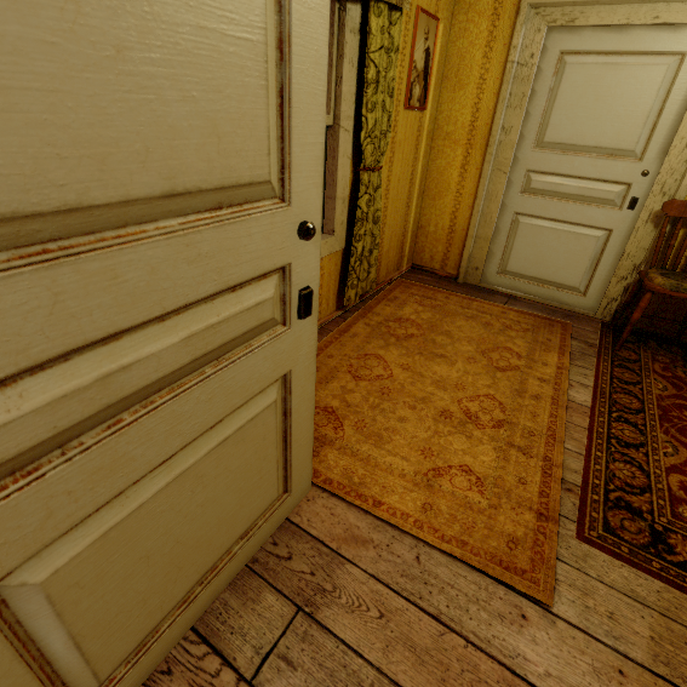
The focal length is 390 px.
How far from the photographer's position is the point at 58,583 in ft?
2.61

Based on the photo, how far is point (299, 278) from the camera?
114 cm

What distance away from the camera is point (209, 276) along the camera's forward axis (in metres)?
0.85

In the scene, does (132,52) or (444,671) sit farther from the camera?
(444,671)

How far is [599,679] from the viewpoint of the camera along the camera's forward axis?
1.26m

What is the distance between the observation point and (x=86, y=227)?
62cm

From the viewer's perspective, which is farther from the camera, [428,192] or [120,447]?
[428,192]

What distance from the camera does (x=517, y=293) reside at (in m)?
3.87

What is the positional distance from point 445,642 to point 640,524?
42.9 inches

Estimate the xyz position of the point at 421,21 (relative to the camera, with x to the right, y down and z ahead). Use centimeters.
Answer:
(57, -238, 280)

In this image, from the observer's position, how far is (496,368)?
8.90 ft

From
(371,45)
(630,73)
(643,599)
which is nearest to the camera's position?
(643,599)

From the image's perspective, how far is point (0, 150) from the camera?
49 centimetres

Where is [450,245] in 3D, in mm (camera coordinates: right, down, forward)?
(1117, -1032, 4025)

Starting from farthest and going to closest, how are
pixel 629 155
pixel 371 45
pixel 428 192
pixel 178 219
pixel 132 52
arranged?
pixel 428 192 > pixel 629 155 > pixel 371 45 > pixel 178 219 > pixel 132 52

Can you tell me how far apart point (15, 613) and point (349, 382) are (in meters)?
1.86

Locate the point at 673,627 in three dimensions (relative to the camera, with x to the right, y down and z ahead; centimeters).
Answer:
(118, 101, 140)

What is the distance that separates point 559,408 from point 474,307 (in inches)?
54.9

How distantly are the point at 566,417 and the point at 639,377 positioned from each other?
88 cm

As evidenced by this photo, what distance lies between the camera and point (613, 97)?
2.91m

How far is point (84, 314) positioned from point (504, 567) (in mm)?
1661

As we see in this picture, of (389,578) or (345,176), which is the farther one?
(345,176)

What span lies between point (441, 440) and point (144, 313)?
1.72 meters
